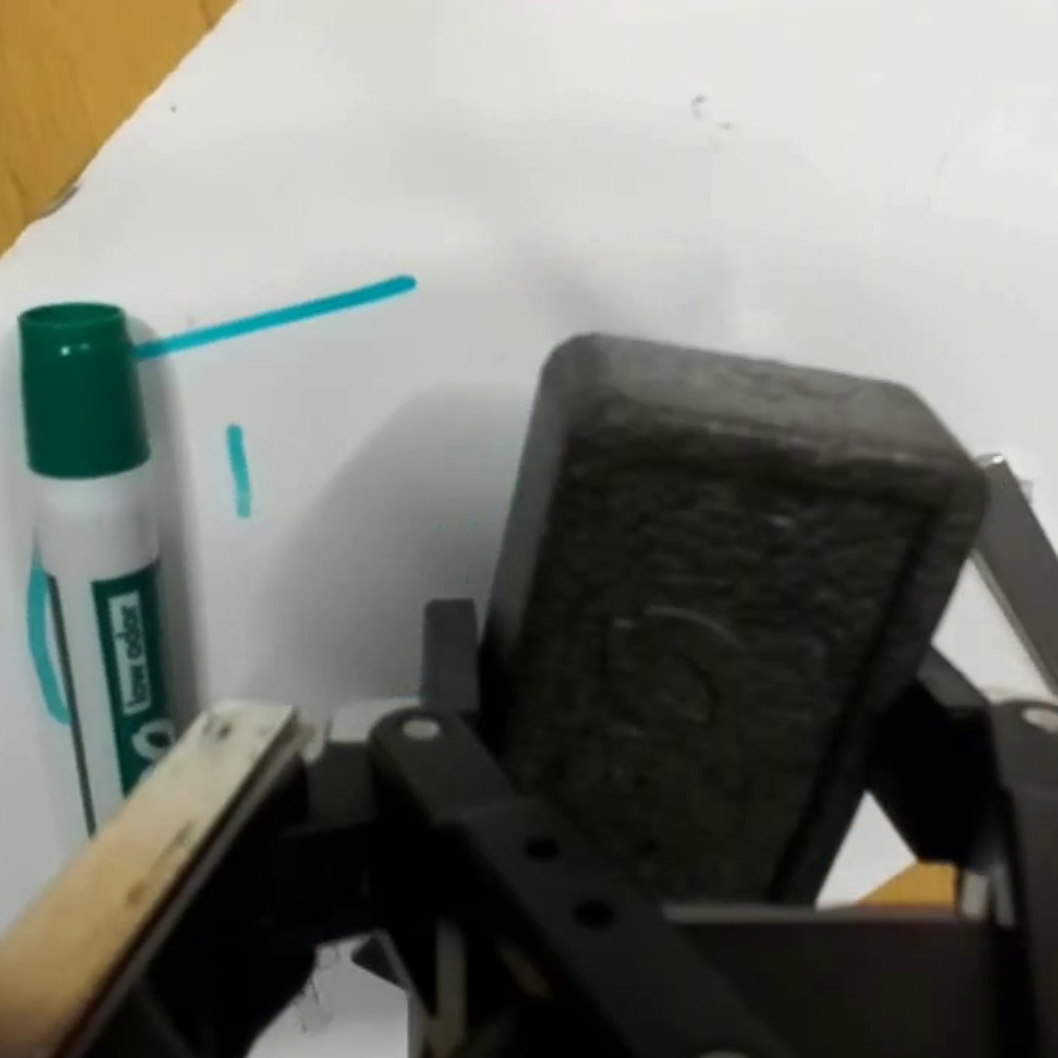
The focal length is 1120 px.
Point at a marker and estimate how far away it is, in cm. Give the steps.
Location: (85, 438)
Opposite edges: (43, 571), (158, 560)
Apparent span = √((158 - 43)² + (571 - 560)²) = 116 px
Actual span ≈ 1.7 cm
Depth = focal length × actual span / apparent span = 1120 × 1.7 / 116 = 16.4 cm
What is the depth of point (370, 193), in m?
0.173
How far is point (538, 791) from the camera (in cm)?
14.3
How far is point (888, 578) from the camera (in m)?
0.128
